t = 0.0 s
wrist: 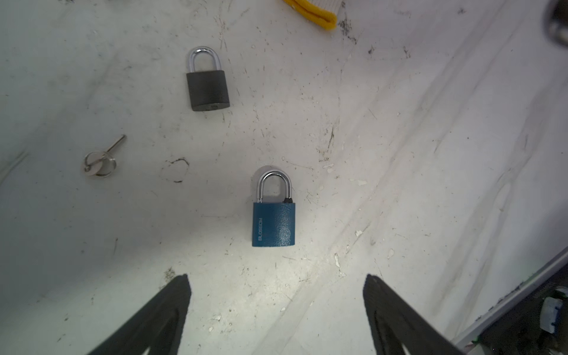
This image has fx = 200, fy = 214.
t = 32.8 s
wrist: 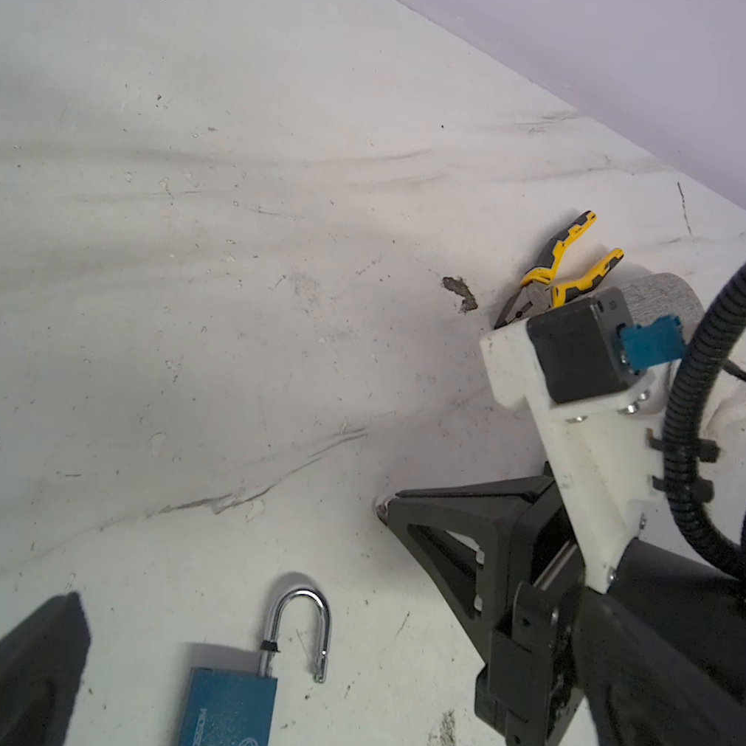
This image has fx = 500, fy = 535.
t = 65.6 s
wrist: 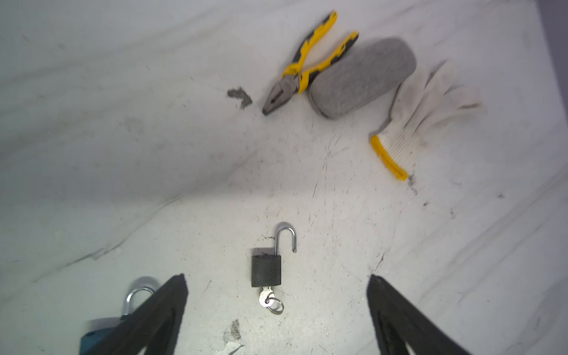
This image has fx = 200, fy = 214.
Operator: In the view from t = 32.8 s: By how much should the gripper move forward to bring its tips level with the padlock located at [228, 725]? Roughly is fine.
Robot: 5 cm.
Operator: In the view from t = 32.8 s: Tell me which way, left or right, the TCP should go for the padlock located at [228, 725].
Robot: Left.
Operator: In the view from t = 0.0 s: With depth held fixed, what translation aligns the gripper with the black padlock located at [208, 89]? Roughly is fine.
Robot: 6 cm left, 7 cm up.
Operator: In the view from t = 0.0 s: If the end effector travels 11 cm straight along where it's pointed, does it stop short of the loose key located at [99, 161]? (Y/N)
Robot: N.
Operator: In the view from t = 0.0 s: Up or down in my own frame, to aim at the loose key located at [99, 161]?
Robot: Up.
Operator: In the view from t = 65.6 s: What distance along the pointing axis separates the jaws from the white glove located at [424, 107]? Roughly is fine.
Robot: 23 cm.
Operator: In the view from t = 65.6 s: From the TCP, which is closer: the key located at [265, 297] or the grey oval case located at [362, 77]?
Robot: The key.
